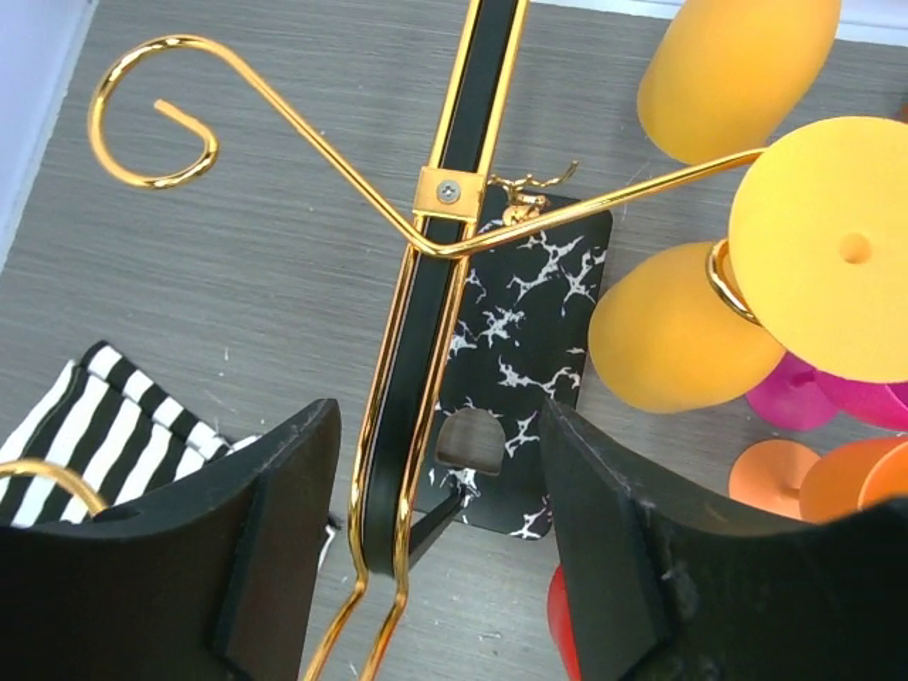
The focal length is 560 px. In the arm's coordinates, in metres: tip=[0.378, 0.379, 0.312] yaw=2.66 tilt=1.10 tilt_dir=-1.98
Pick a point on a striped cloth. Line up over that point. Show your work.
Striped cloth: pixel (108, 424)
Where the gripper would land: (492, 452)
Offset right in the picture ~ -0.320 m
Offset up in the picture ~ 0.021 m
Picture right, in the arm's axes = (cos(yaw), sin(yaw)) = (cos(2.66), sin(2.66)) = (-0.886, 0.463)
Picture up, in the arm's axes = (-sin(yaw), cos(yaw)) = (-0.463, -0.886)
Move = offset right * picture right + offset up * picture up = -0.320 * (-0.886, 0.463) + 0.021 * (-0.463, -0.886) = (0.274, -0.167) m
Goal = tip + move = (0.378, 0.379) + (0.274, -0.167) = (0.652, 0.212) m
Length of the move = sqrt(0.274**2 + (-0.167)**2) = 0.321 m
Lined up before moving (within 0.02 m)? 0.321 >= 0.02, so no
